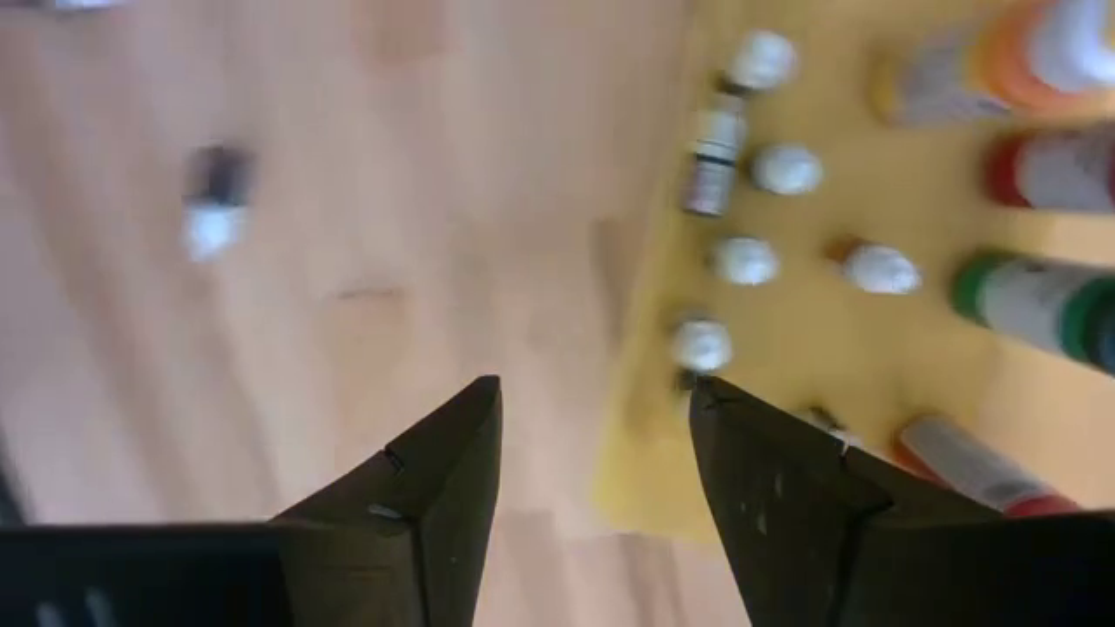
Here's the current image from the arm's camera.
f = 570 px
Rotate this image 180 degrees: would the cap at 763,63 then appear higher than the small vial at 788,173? No.
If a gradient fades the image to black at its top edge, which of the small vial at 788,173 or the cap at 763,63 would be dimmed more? The cap.
